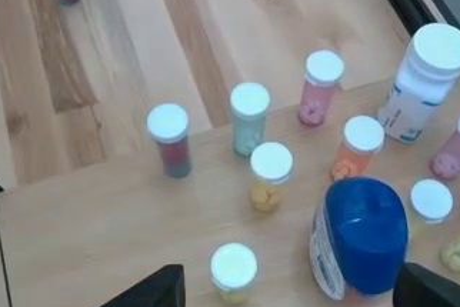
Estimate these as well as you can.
From where the picture was taken, the wide white cap @ (167, 117) is about 30 cm away.
The wider blue bottle @ (359, 237) lies at roughly 24 cm from the camera.
